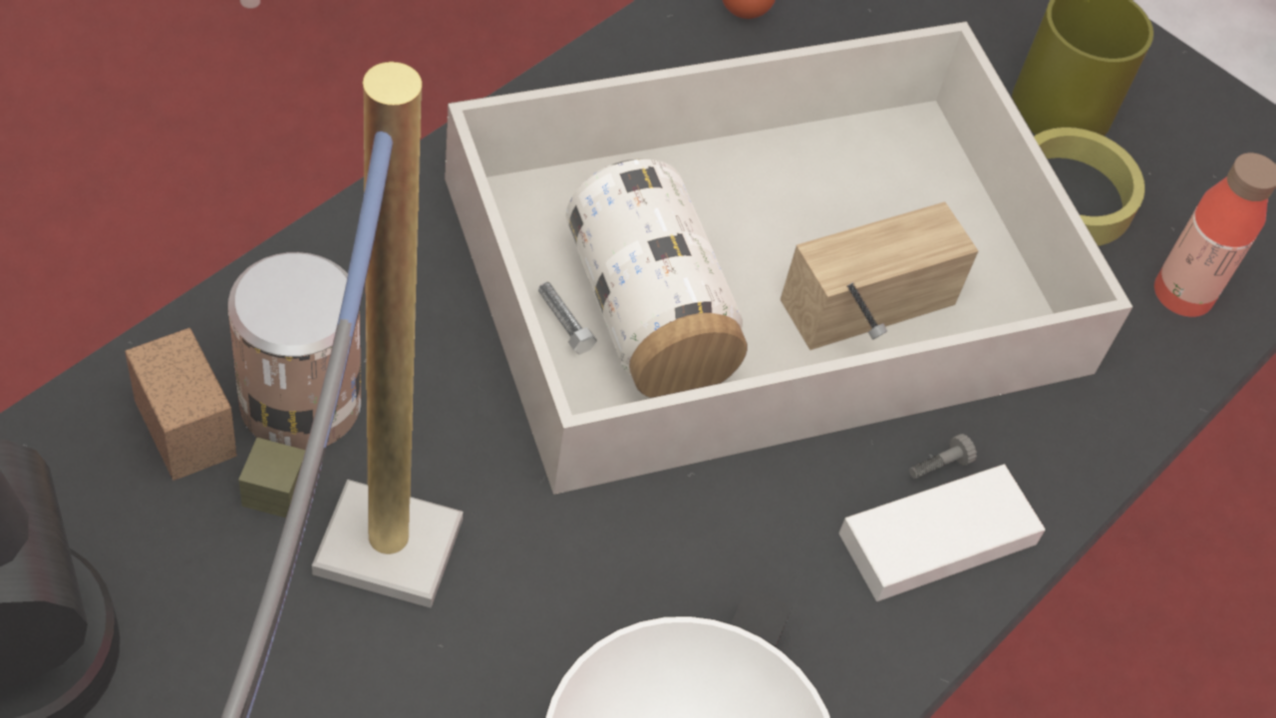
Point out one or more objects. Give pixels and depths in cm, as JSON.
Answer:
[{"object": "bottle", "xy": [1217, 237], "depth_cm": 117.6}, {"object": "jar", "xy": [656, 278], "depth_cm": 110.1}]

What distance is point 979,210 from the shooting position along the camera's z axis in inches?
50.02

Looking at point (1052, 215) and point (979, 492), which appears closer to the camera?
point (979, 492)

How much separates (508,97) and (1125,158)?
45.0 centimetres

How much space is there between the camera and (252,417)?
1.08 metres

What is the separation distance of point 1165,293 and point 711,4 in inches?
15.85

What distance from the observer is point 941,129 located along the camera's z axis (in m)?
1.31

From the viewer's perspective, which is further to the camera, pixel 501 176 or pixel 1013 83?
pixel 1013 83

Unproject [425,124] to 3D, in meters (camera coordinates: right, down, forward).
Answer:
(-0.294, -0.325, 2.477)

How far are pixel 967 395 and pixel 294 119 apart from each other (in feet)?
4.92

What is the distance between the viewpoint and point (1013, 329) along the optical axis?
111.9cm

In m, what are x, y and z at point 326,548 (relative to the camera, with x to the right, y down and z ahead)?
(-0.181, 0.111, 1.042)

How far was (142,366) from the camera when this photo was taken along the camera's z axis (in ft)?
3.45

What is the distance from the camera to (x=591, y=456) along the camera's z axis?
42.33 inches

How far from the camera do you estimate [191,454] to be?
1060mm

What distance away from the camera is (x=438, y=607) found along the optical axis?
1045 millimetres

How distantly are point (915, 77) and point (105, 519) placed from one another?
0.64 meters
